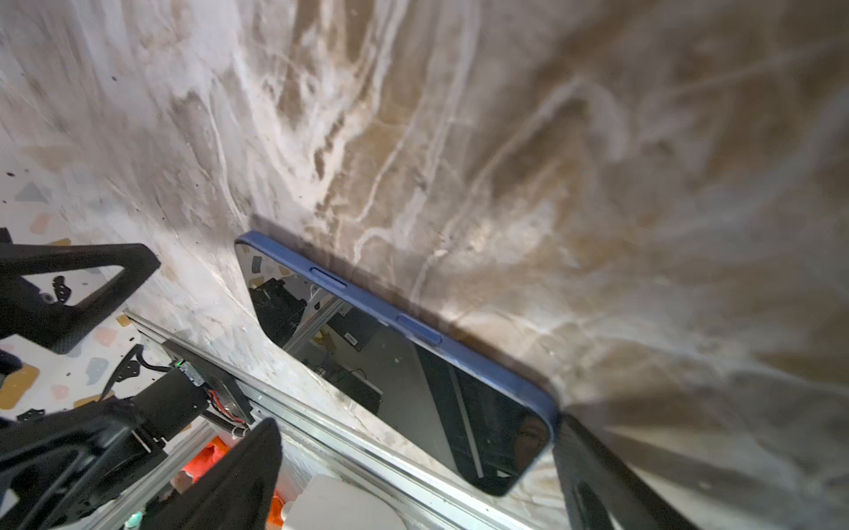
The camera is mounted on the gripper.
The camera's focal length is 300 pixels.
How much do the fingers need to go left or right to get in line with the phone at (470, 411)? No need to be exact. 0.02 meters to the right
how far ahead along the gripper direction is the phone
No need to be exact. 0.01 meters
